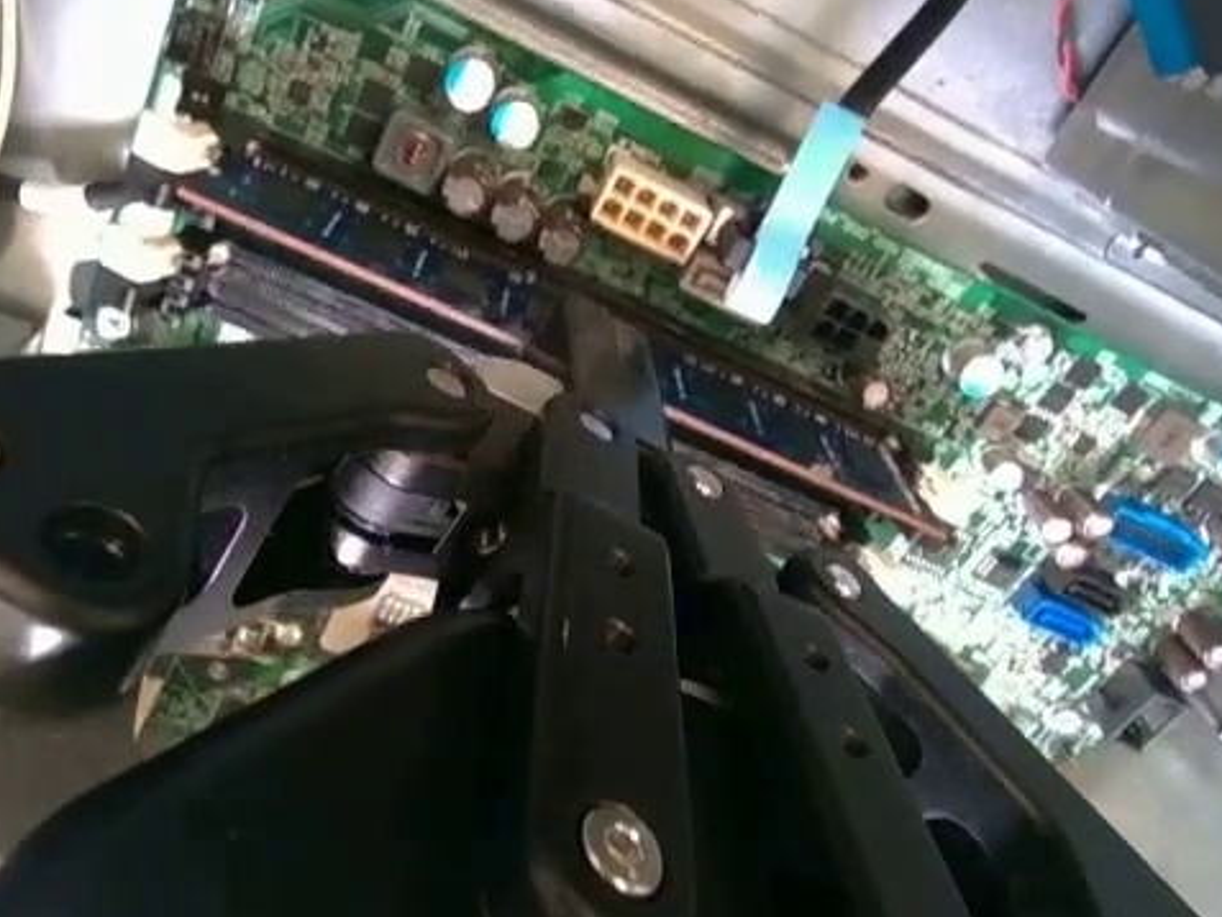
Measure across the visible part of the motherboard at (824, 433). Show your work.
Real size ≈ 23.7 cm
Endpoints: (155, 91), (1220, 636)
Size in the image = √((1220 − 155)² + (636 − 91)²) = 1196 px
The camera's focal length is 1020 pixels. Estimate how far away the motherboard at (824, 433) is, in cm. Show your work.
Depth = focal length × real size ÷ size in the image = 1020 × 23.7 ÷ 1196 = 20.2 cm
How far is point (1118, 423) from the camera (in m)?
0.198
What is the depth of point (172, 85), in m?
0.168
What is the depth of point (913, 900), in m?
0.067
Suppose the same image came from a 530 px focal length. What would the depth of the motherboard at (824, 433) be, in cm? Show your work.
Depth = focal length × real size ÷ size in the image = 530 × 23.7 ÷ 1196 = 10.5 cm
